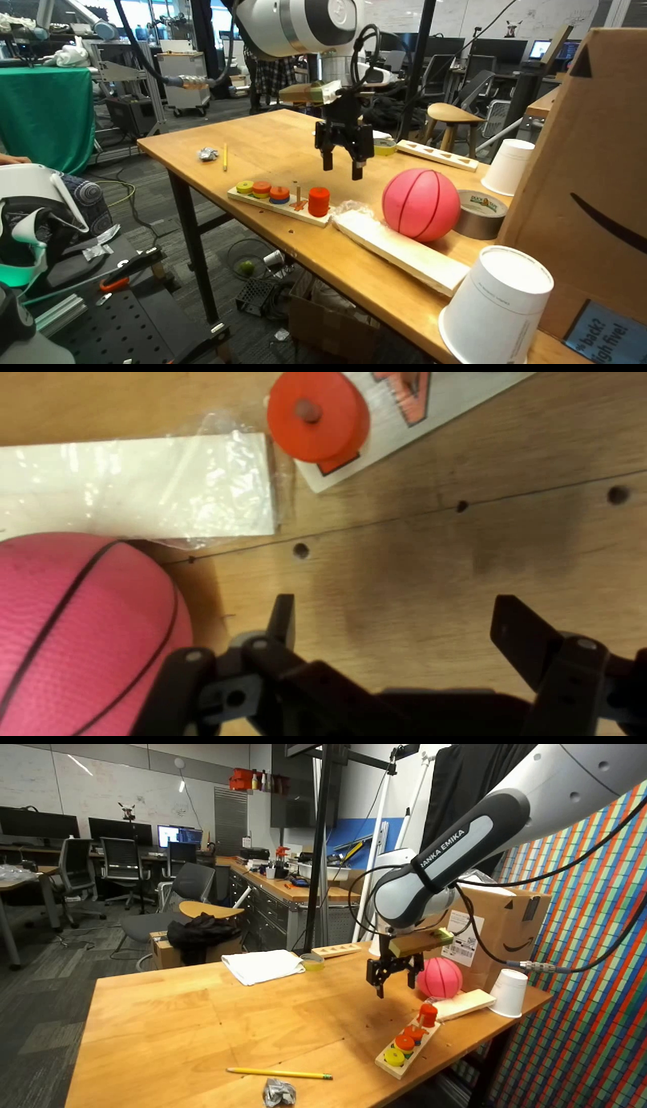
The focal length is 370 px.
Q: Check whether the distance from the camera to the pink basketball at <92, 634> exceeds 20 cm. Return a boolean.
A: false
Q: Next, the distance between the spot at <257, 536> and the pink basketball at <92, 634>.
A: 9.5 cm
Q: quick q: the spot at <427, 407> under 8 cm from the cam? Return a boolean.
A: false
